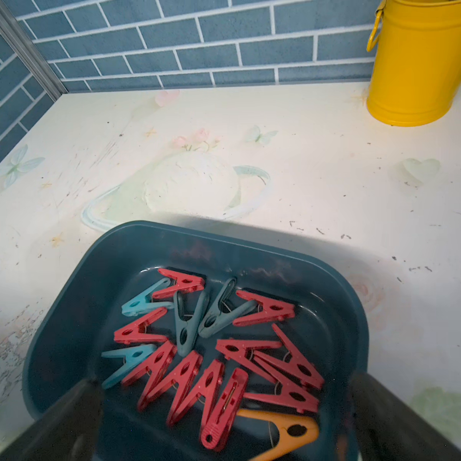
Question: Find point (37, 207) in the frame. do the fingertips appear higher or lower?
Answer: Lower.

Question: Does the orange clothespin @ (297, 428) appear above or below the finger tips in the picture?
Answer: Below.

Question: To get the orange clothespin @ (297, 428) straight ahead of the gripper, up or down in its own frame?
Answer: Down.

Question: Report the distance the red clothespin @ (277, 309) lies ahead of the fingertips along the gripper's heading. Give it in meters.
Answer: About 0.128 meters.

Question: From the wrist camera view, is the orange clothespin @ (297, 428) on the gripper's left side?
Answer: No.

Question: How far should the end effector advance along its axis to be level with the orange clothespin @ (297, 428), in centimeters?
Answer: About 5.1 centimeters.

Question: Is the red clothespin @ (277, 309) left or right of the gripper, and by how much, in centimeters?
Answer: Right: 5.4 centimeters.

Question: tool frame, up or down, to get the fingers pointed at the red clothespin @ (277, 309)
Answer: Down.

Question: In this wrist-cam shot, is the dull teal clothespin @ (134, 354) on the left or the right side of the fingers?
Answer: Left.

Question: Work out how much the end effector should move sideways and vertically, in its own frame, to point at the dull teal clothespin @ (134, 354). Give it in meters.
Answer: Left: 0.083 meters, then down: 0.117 meters.

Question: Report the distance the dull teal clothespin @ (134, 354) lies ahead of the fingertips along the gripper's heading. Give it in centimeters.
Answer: About 11.4 centimeters.

